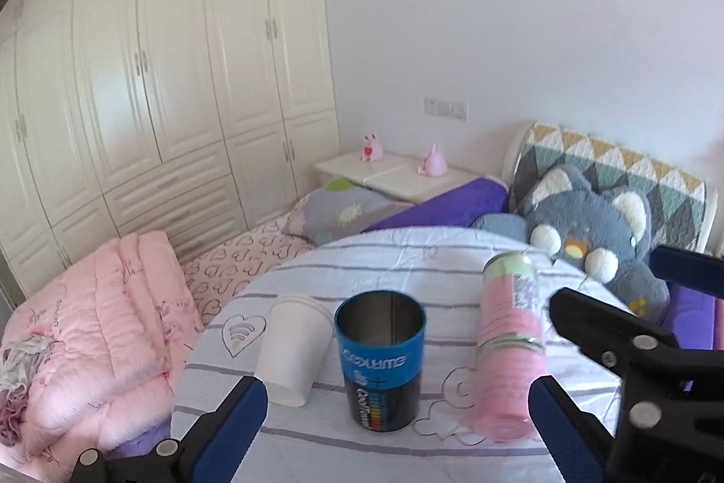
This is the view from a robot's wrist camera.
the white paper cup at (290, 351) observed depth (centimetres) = 27.2
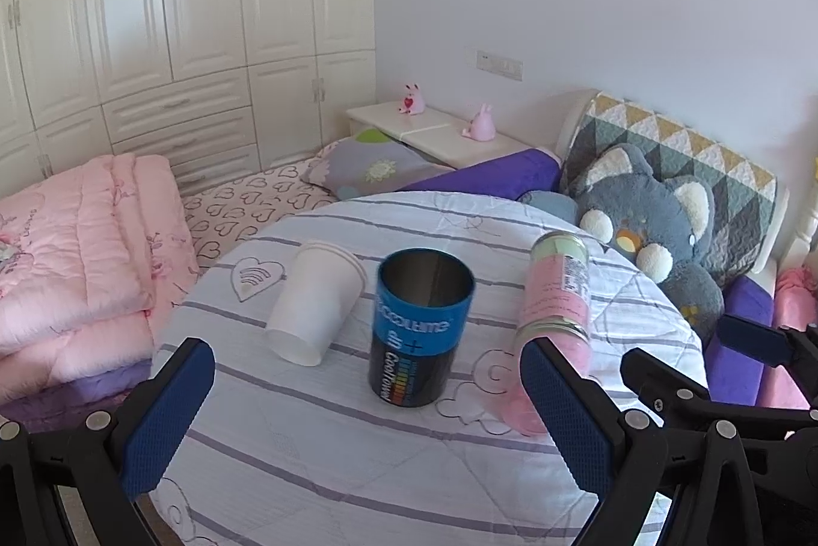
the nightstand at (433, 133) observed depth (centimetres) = 148.1
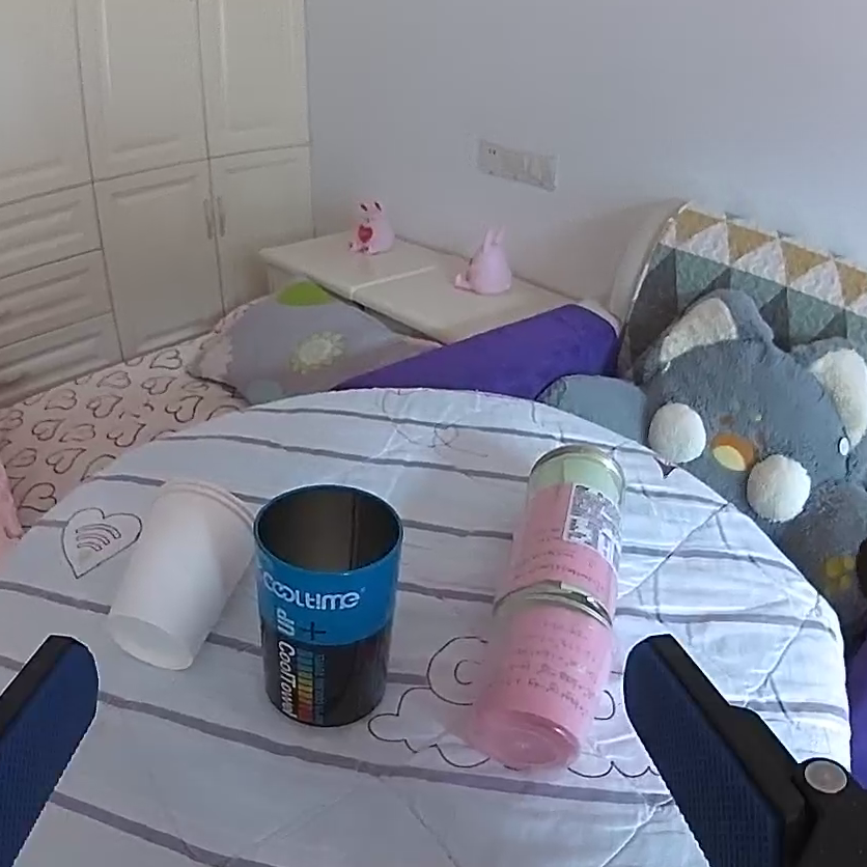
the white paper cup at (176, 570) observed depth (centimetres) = 32.6
